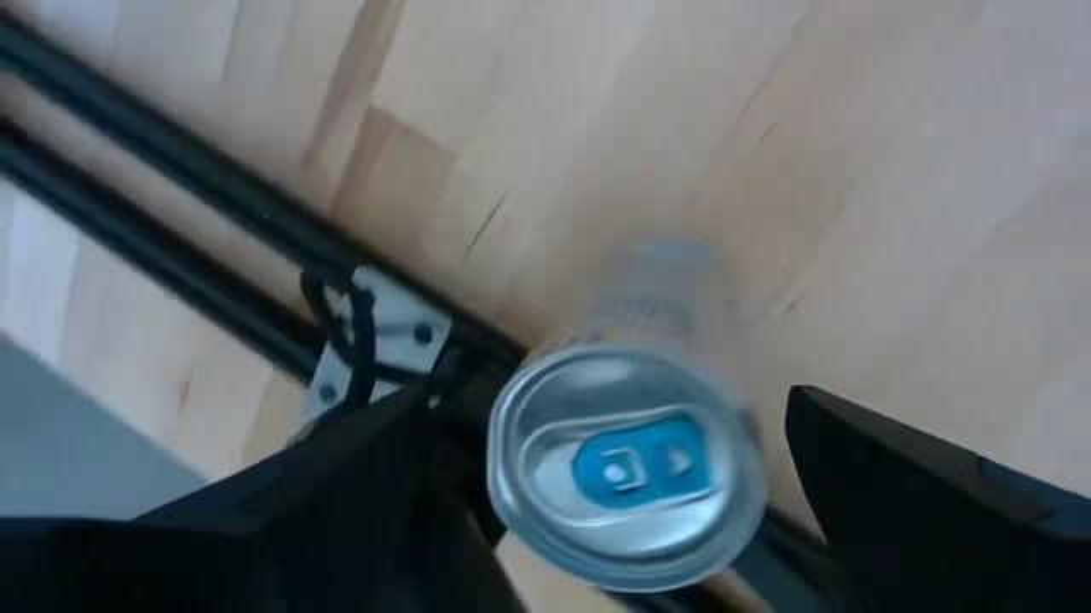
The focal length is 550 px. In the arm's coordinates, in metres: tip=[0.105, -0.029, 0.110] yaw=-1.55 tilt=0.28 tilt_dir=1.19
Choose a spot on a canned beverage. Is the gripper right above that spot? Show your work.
Canned beverage: pixel (626, 474)
Spot straight below the gripper: (601, 408)
Error right in the image ≈ 0.006 m
Error up in the image ≈ -0.009 m
Image right, in the arm's axes = (cos(yaw), sin(yaw)) = (cos(-1.55), sin(-1.55)) = (0.021, -1.000)
Image up, in the arm's axes = (-sin(yaw), cos(yaw)) = (1.000, 0.021)
Move = error right × image right + error up × image up = 0.006 × (0.021, -1.000) + (-0.009) × (1.000, 0.021) = (-0.009, -0.006) m
New position = tip + move = (0.105, -0.029) + (-0.009, -0.006) = (0.096, -0.035) m
Length of the move = √((-0.009)² + (-0.006)²) = 0.011 m
Lined up (within 0.02 m)? 0.011 < 0.02, so yes
